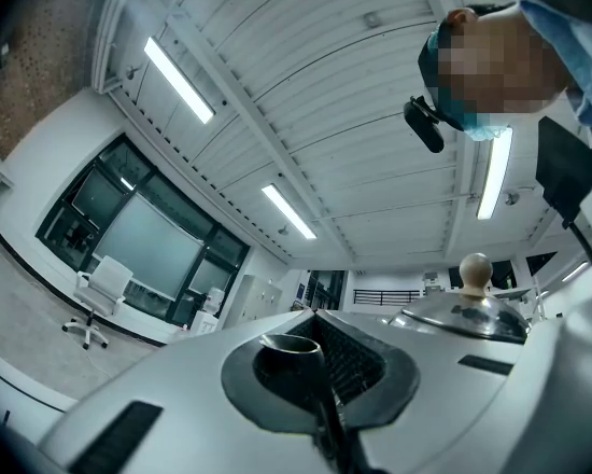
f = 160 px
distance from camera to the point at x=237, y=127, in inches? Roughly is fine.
68 in or so.
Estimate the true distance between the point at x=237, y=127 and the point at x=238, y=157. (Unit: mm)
approx 479 mm
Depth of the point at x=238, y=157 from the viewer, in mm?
It's roughly 2152 mm from the lens.
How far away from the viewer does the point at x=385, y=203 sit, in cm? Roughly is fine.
It's about 201 cm away.
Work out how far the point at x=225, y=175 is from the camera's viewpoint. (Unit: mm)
Depth: 2537 mm.
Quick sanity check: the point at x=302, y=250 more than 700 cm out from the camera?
no
